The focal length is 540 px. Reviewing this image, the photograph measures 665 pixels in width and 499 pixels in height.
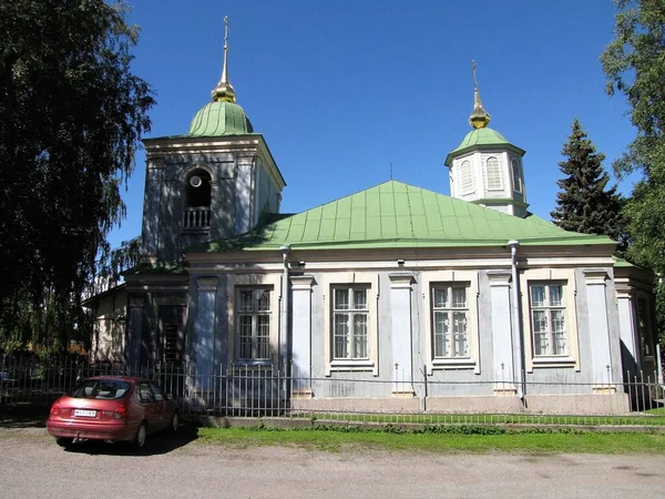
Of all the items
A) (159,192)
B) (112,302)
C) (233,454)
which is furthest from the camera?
(112,302)

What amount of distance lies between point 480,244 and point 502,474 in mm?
8260

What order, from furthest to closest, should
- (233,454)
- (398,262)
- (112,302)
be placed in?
(112,302), (398,262), (233,454)

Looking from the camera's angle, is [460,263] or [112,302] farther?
[112,302]

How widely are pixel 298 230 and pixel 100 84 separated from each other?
7.21 metres

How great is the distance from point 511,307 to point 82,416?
454 inches

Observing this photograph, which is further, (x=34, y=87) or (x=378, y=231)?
(x=378, y=231)

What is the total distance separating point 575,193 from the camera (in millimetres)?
34844

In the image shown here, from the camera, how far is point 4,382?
47.6ft

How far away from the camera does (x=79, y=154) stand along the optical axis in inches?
589

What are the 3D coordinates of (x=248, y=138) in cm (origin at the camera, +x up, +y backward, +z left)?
(411, -1984, 309)

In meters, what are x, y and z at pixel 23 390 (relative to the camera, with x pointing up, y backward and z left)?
(-3.88, -14.76, 8.47)

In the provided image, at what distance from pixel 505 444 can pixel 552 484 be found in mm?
2831

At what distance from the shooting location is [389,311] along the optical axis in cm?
1592

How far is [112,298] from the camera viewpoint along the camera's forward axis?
83.6ft

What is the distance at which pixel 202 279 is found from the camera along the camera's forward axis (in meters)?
16.4

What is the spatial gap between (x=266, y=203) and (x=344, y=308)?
7.70m

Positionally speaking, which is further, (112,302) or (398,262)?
(112,302)

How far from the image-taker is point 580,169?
35.3 m

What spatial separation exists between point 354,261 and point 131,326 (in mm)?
8341

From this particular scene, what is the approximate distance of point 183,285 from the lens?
18875mm

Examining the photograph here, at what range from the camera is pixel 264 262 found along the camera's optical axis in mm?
16500

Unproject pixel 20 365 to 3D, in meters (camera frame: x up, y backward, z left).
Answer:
(-3.12, -14.51, 8.42)
